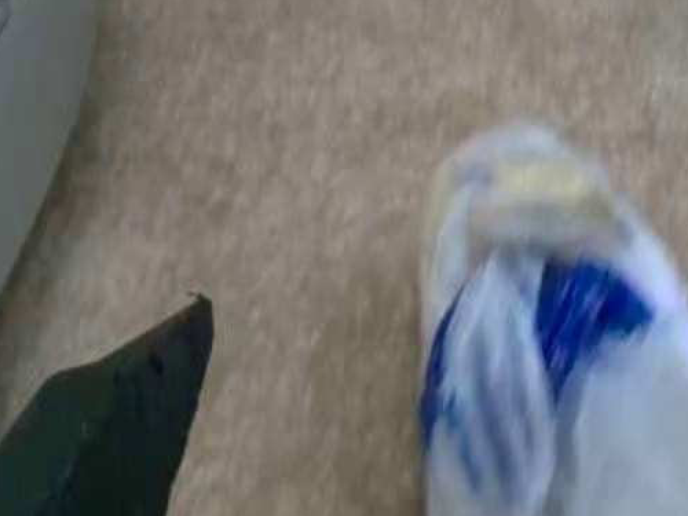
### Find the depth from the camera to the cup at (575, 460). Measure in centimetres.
Around 13.2 centimetres.

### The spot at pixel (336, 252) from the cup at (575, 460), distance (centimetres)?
Around 13.1 centimetres.

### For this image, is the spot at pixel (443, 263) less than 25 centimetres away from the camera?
Yep.

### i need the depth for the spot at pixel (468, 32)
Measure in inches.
Around 12.9 inches.

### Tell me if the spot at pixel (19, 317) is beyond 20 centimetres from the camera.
Yep.

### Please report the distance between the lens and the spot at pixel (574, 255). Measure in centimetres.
Around 15.9 centimetres.

